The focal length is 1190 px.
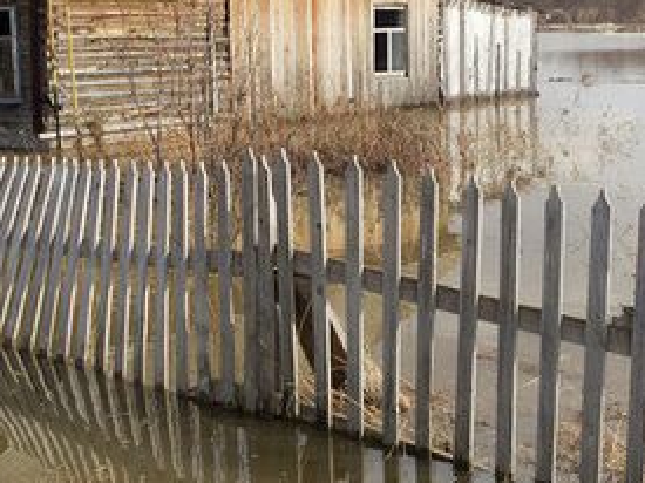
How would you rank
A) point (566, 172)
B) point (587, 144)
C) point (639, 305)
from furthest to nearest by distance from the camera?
point (587, 144)
point (566, 172)
point (639, 305)

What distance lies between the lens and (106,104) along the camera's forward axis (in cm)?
1767

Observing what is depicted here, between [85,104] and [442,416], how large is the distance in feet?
39.7

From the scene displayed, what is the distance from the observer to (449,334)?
7972 millimetres

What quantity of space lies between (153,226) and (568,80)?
2772cm

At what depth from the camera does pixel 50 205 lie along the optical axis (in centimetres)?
721

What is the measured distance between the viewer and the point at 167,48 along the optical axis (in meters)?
18.3

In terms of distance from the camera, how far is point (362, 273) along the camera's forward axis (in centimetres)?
576

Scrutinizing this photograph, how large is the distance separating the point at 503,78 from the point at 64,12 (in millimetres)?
12785

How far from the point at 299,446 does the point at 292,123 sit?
11.7m

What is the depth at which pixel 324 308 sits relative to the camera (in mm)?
5944

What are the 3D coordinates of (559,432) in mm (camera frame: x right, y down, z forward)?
(1218, 983, 6090)

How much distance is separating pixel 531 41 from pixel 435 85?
502cm

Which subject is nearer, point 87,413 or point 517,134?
point 87,413

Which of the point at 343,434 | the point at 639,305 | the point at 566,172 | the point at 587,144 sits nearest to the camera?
the point at 639,305

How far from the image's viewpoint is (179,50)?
59.8ft

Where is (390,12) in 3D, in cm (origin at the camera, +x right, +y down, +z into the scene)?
(133, -449, 2310)

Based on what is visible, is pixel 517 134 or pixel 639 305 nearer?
pixel 639 305

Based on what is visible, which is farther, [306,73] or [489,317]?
[306,73]

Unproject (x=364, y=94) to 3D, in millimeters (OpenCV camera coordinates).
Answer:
(779, -2708, 21872)

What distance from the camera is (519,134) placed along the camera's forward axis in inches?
754

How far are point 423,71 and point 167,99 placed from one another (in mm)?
7132

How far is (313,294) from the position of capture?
5.98 m
